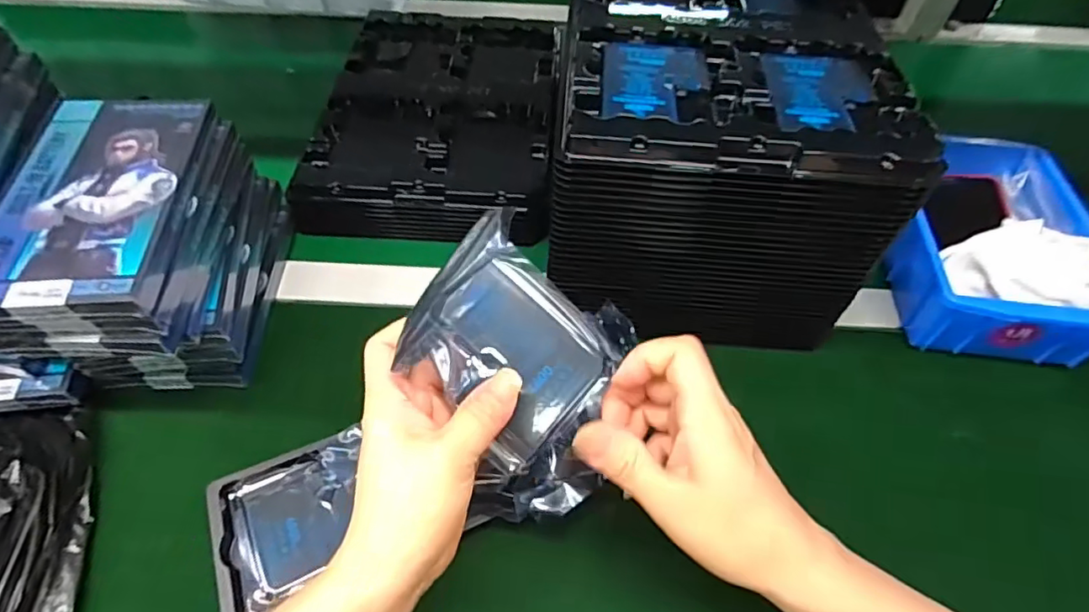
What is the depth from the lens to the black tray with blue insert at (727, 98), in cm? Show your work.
Edges: (563, 103), (936, 130)
True span across the line of sight ≈ 22.8 cm
Apparent span = sqrt((936 - 563)^2 + (130 - 103)^2) = 374 px
Focal length ≈ 570 px
Distance from the camera = focal length * true span / apparent span = 570 * 22.8 / 374 = 34.7 cm
